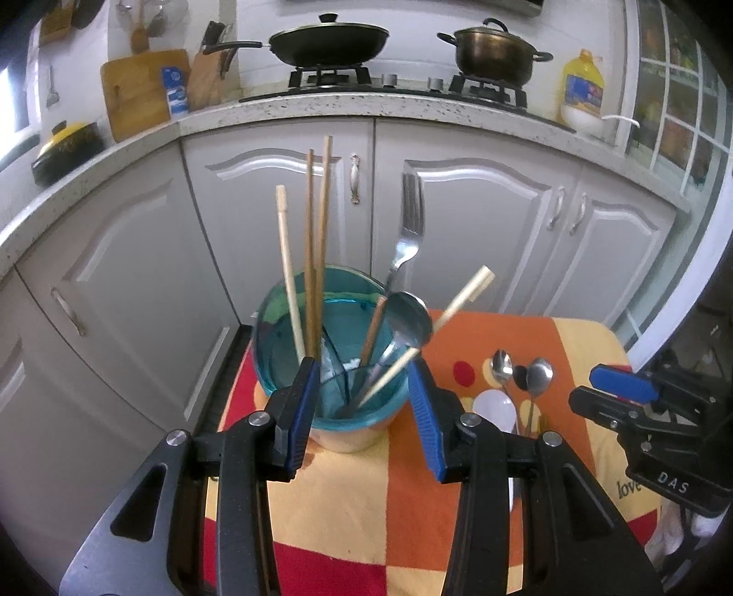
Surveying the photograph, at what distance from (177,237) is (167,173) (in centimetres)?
16.0

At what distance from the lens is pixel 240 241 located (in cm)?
68.4

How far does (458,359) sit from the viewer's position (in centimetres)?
33.2

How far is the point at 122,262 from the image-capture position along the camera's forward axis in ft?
1.30

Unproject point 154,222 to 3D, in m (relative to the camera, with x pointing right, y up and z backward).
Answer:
(-0.451, 0.169, -0.474)

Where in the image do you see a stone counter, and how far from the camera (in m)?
(320, 106), 0.415 m

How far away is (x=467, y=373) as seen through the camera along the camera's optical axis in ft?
1.04

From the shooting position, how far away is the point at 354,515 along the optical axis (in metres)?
0.20

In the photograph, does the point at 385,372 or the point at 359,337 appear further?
the point at 359,337

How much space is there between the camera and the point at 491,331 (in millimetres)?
362

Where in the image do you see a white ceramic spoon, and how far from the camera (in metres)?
(495, 407), 0.273 metres

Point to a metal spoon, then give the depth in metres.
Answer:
[409,316], 0.179 metres

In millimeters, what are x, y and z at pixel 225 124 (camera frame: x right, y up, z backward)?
(-276, 356, -441)

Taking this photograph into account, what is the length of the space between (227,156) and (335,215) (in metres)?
0.28

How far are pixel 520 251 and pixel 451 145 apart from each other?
1.011ft

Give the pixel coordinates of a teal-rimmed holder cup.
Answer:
(330, 412)

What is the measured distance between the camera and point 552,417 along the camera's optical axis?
0.866 feet

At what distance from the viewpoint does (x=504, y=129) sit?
0.40 m

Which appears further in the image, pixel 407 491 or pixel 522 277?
pixel 522 277

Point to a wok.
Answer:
(328,41)

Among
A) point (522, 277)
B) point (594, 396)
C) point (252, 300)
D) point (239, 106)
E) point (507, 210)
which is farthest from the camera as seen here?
point (252, 300)

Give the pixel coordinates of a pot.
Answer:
(493, 55)

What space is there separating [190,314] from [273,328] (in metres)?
0.60
